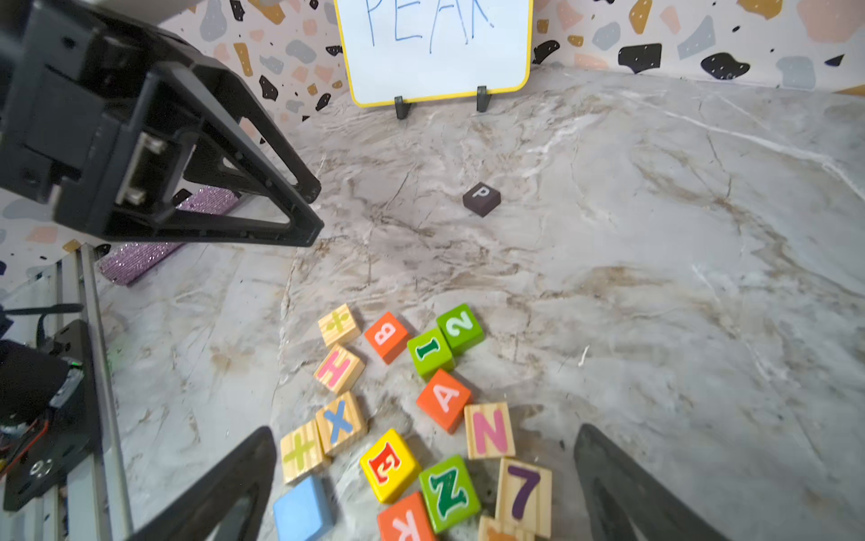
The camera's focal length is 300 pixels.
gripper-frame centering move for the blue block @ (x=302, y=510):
8.1 cm left, then 12.9 cm down
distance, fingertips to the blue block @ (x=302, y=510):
15.9 cm
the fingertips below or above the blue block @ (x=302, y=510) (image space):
above
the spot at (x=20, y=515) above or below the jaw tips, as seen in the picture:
below
